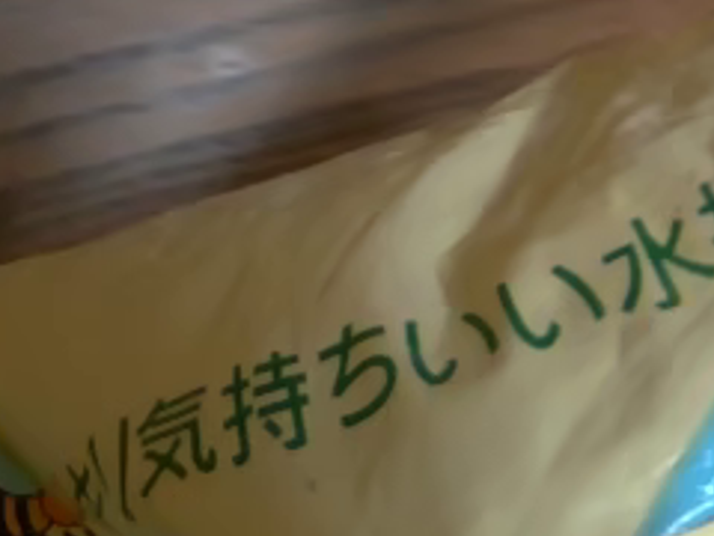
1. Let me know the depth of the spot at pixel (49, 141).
It's roughly 201 millimetres from the lens.
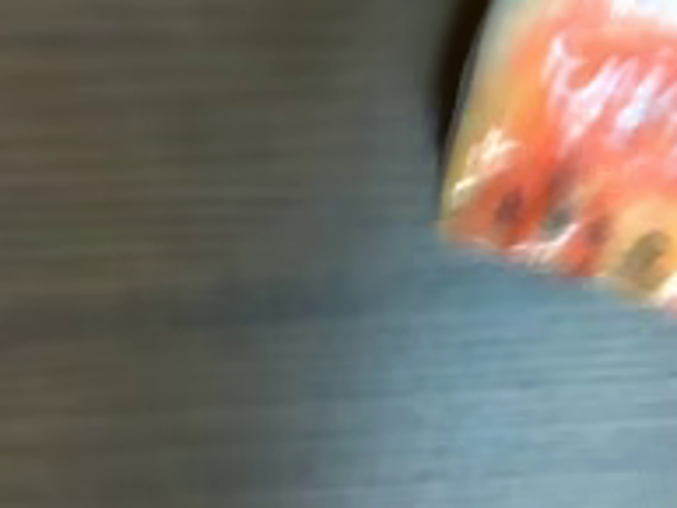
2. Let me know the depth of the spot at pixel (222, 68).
It's roughly 207 millimetres from the lens.
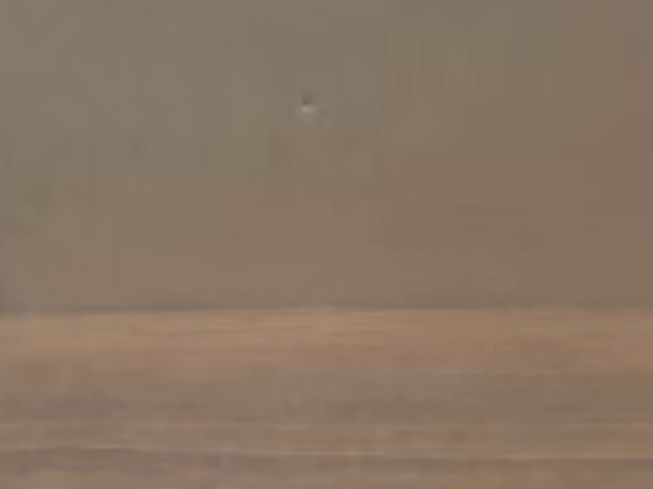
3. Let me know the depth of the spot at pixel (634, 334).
It's roughly 610 millimetres from the lens.
